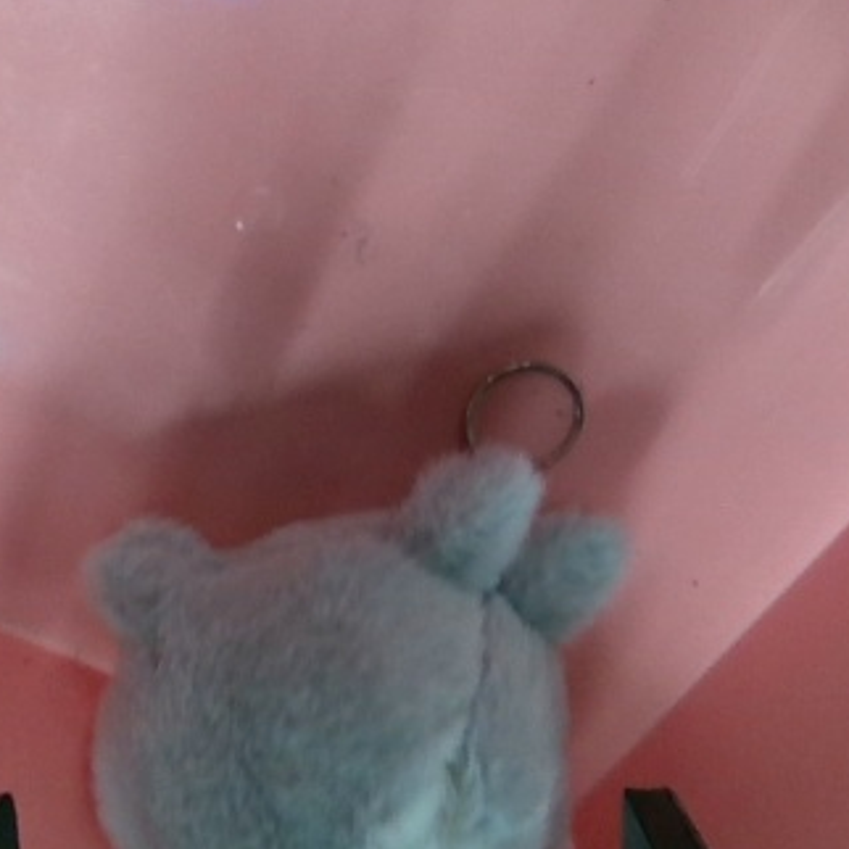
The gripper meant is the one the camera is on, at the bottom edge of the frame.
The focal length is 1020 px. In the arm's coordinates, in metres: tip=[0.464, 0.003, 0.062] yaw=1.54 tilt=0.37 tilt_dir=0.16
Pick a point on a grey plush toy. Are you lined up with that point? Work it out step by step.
Grey plush toy: at (333, 789)
Where the gripper would land: (321, 806)
Gap right in the picture ≈ 0.002 m
Gap up in the picture ≈ 0.001 m
Picture right, in the arm's axes = (cos(yaw), sin(yaw)) = (cos(1.54), sin(1.54)) = (0.031, 1.000)
Picture up, in the arm's axes = (-sin(yaw), cos(yaw)) = (-1.000, 0.031)
Move = gap right × picture right + gap up × picture up = 0.002 × (0.031, 1.000) + 0.001 × (-1.000, 0.031) = (-0.001, 0.002) m
Target = tip + move = (0.464, 0.003) + (-0.001, 0.002) = (0.463, 0.005) m
Distance to move = √((-0.001)² + 0.002²) = 0.002 m
Lined up (within 0.02 m)? 0.002 < 0.02, so yes
